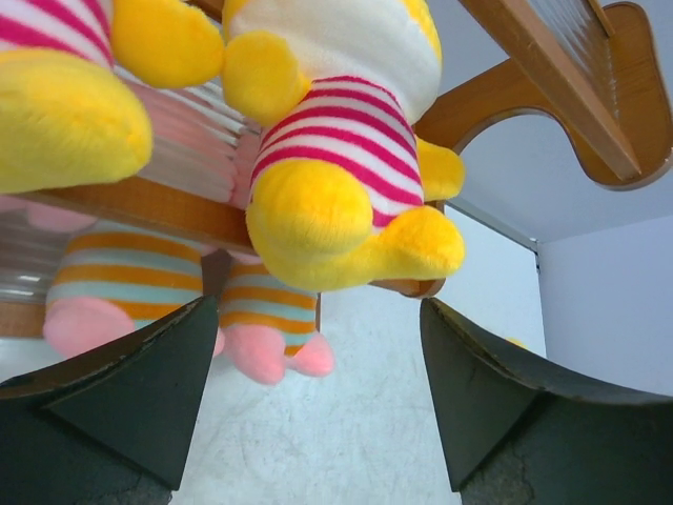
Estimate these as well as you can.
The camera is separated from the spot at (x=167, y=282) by 238 millimeters.
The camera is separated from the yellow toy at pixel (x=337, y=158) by 158 millimeters.
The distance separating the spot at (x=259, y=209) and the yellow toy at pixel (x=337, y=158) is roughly 36 millimeters.
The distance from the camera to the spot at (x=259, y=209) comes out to 148 millimeters.
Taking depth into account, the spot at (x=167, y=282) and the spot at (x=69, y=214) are 61 millimeters apart.
